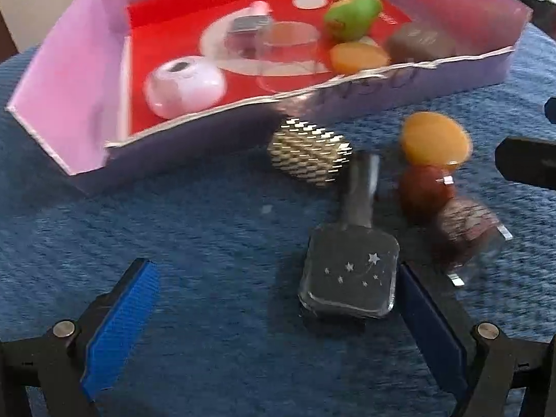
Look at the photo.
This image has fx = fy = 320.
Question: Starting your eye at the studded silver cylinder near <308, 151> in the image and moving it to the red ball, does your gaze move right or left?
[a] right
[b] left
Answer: a

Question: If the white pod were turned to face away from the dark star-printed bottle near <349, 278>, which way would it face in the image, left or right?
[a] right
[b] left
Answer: b

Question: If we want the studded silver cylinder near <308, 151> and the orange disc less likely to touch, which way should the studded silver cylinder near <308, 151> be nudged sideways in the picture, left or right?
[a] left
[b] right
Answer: a

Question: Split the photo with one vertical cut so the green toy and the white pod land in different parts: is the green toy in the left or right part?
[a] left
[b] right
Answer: b

